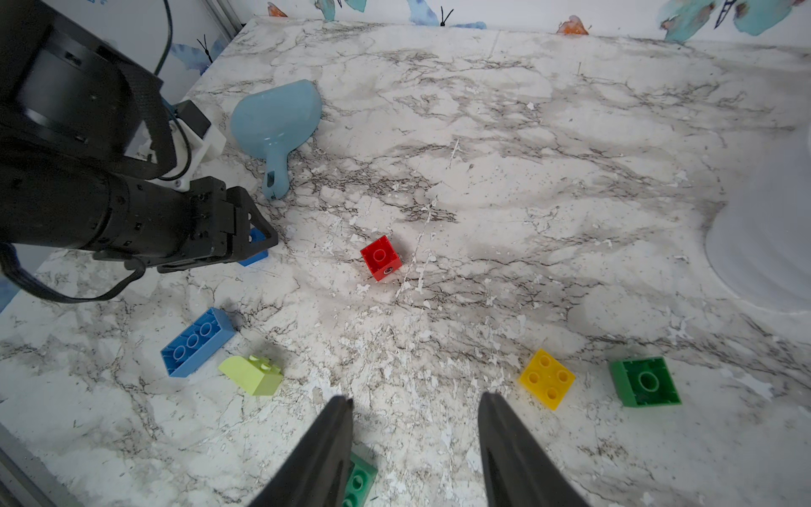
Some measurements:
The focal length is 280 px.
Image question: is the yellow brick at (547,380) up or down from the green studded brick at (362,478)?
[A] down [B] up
B
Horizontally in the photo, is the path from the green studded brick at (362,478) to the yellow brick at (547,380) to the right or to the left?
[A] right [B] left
A
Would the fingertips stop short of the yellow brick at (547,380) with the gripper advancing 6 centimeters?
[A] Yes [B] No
A
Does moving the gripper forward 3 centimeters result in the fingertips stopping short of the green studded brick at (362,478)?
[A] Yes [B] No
A
